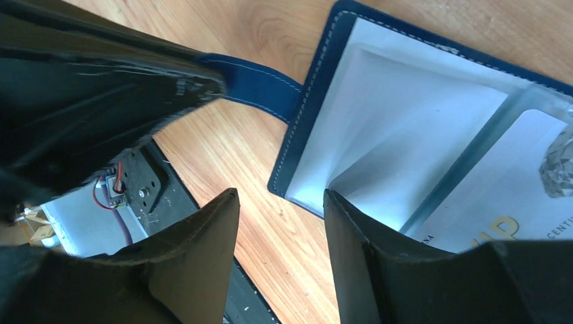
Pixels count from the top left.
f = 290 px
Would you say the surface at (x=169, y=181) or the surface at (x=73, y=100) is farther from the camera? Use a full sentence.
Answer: Out of the surface at (x=169, y=181) and the surface at (x=73, y=100), the one further from the camera is the surface at (x=169, y=181).
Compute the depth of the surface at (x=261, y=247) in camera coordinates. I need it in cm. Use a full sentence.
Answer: Looking through the camera, the surface at (x=261, y=247) is about 22.7 cm away.
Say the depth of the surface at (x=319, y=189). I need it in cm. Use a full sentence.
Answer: The surface at (x=319, y=189) lies at roughly 15.0 cm from the camera.
